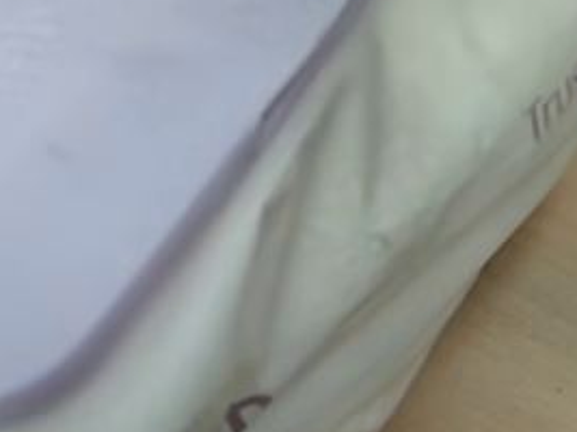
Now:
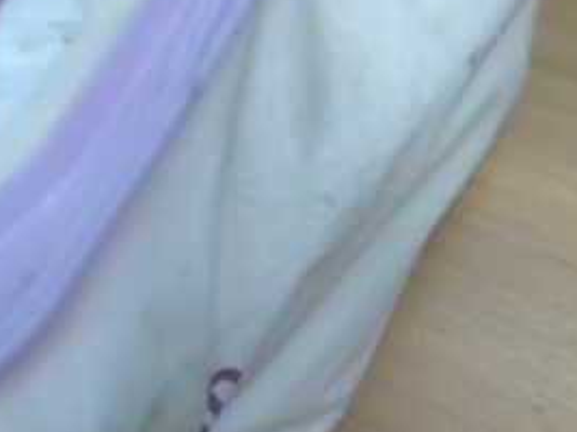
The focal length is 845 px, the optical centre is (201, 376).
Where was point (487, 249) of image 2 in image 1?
out of view
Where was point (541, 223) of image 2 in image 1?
out of view
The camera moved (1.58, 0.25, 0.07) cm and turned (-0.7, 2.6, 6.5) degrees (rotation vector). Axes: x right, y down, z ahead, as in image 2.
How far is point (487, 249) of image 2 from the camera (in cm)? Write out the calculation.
Same point in image 1: out of view, so can't triangulate
Depth by eye ≈ 18.0 cm
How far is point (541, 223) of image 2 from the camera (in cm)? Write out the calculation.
Same point in image 1: out of view, so can't triangulate
Depth by eye ≈ 18.1 cm
